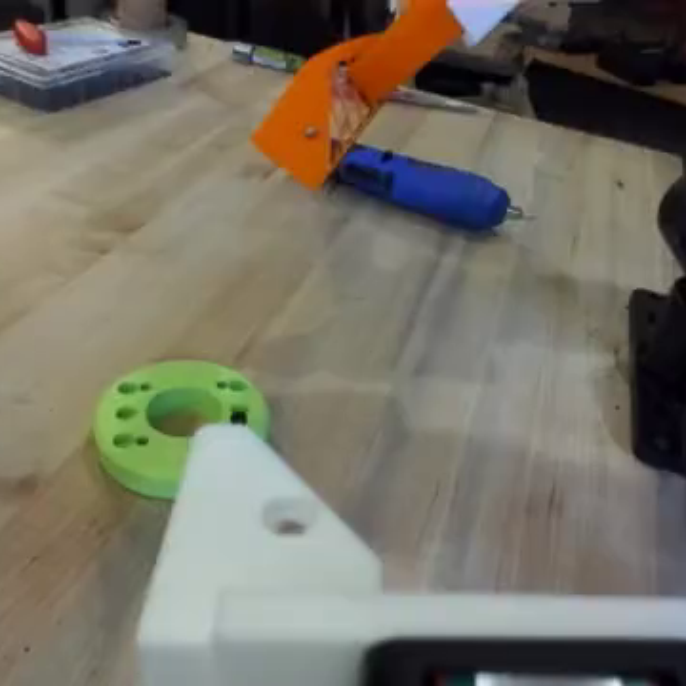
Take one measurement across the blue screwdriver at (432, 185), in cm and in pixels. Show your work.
Actual size ≈ 4.4 cm
Opposite edges: (421, 215), (439, 167)
Size in pixels = √((439 - 421)² + (215 - 167)²) = 51 px
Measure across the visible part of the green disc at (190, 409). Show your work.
Actual size ≈ 8.7 cm
Opposite edges: (104, 465), (242, 376)
Size in pixels = √((242 - 104)² + (465 - 376)²) = 164 px
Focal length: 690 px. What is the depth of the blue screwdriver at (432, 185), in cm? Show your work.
Depth = focal length × actual size / size in pixels = 690 × 4.4 / 51 = 59.5 cm
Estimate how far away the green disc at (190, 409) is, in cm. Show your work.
Depth = focal length × actual size / size in pixels = 690 × 8.7 / 164 = 36.6 cm
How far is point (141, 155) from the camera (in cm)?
63.5
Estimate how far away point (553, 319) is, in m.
0.531
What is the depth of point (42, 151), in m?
0.611
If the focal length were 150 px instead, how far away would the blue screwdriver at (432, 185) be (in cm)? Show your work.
Depth = focal length × actual size / size in pixels = 150 × 4.4 / 51 = 12.9 cm
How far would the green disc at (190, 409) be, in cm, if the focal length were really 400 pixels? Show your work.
Depth = focal length × actual size / size in pixels = 400 × 8.7 / 164 = 21.2 cm
